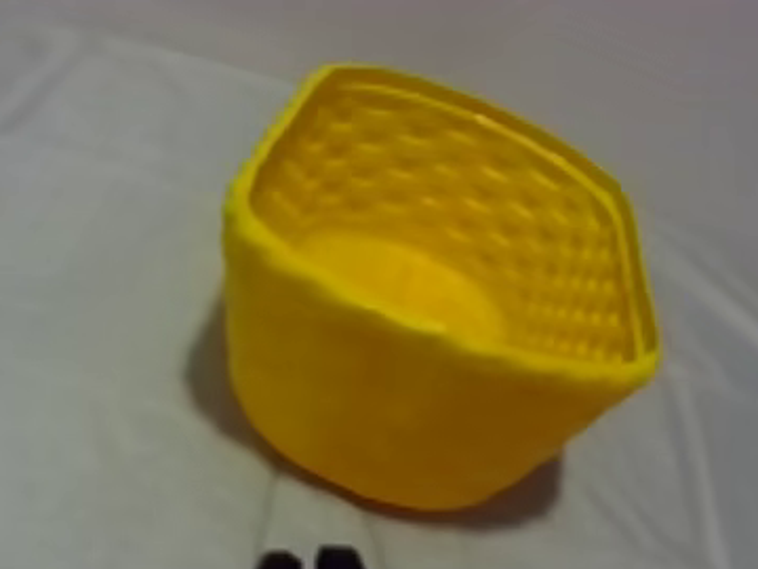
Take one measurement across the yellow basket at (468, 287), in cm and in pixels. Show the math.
Real size ≈ 15.8 cm
Edge pixels: (227, 201), (619, 397)
Size in pixels = √((619 − 227)² + (397 − 201)²) = 438 px
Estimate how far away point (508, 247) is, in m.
0.458
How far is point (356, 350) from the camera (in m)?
0.278
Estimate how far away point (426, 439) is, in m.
0.303
